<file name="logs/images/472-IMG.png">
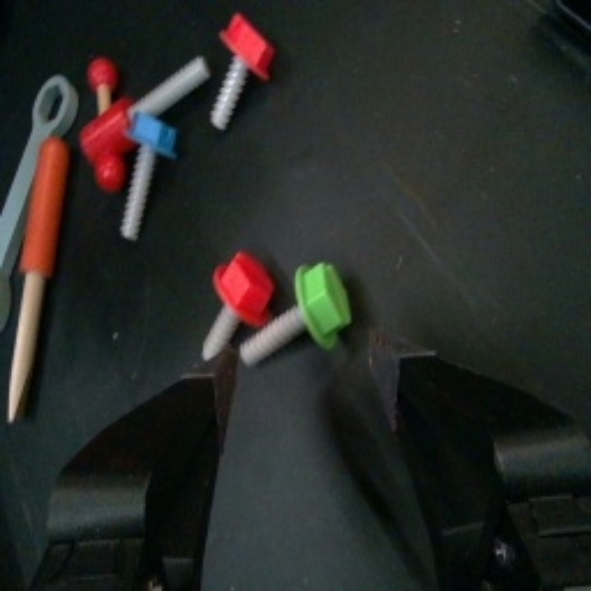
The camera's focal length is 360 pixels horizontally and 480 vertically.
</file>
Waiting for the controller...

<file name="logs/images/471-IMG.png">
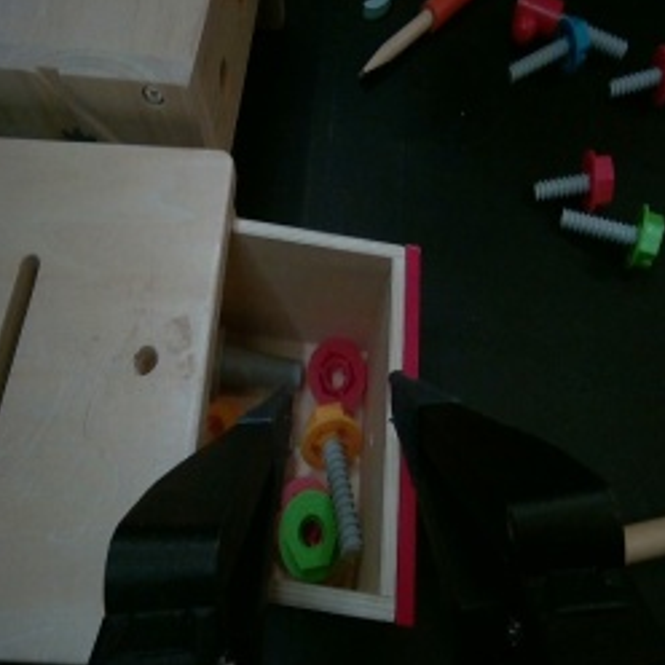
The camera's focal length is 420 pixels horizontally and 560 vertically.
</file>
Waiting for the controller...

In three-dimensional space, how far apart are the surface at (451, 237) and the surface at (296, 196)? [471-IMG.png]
11.5 centimetres
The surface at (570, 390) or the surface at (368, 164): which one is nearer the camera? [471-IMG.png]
The surface at (570, 390)
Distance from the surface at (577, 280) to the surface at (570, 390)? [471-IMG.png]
6.3 centimetres
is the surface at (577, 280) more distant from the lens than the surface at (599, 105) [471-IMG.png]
No
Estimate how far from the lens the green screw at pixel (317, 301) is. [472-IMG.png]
16.1 centimetres
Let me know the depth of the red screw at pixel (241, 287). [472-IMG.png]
17.8 centimetres
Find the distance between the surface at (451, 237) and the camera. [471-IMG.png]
30.0 centimetres
